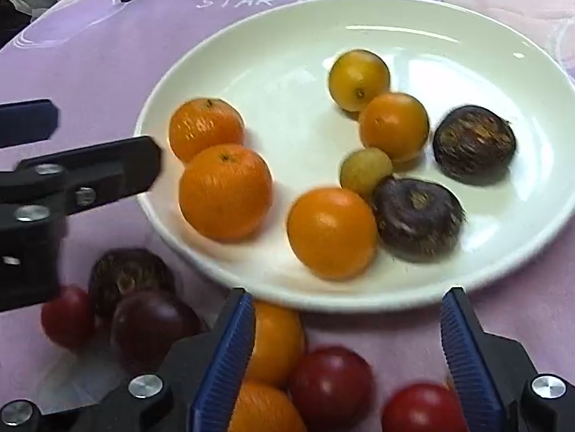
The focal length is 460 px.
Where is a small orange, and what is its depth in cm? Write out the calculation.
Pixel: (225, 188)
Opposite edges: (203, 235), (247, 148)
Size in the image = √((247 − 203)² + (235 − 148)²) = 97 px
Physical size ≈ 4.5 cm
Distance = focal length × physical size / size in the image = 460 × 4.5 / 97 = 21.3 cm
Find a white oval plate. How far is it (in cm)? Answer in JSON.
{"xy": [266, 64], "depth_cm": 31.4}
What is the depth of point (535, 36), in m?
0.323
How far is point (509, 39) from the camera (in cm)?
28.7
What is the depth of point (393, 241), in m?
0.195
